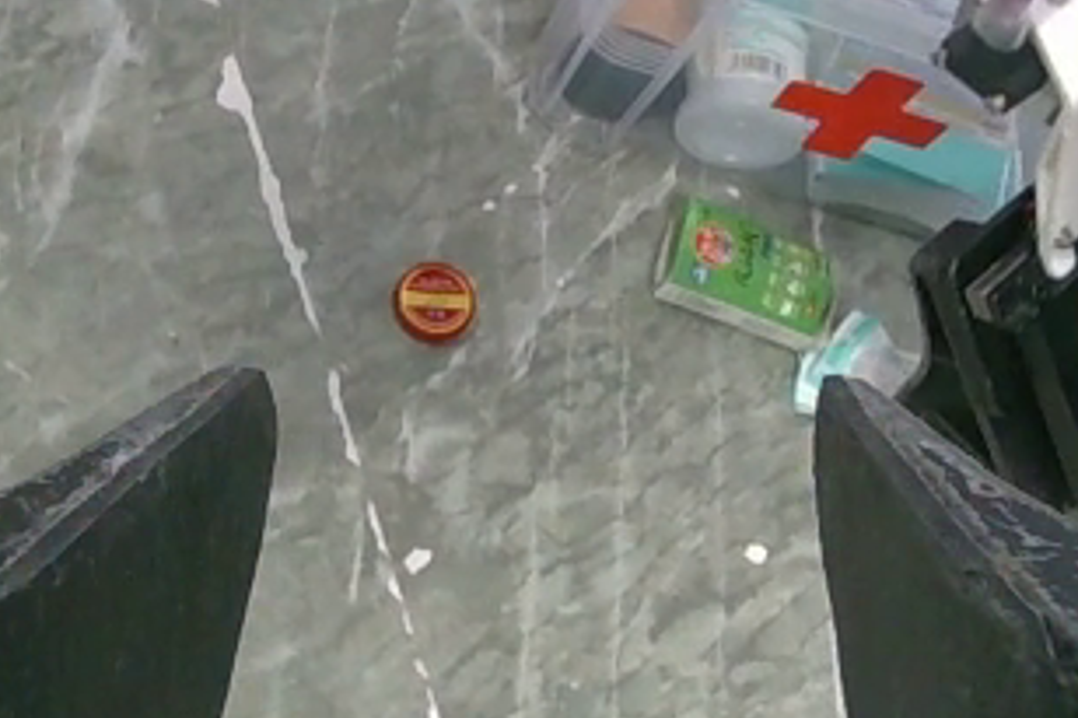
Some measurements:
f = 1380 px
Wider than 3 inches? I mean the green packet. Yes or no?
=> No
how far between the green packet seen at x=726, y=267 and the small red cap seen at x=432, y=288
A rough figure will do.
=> 4 inches
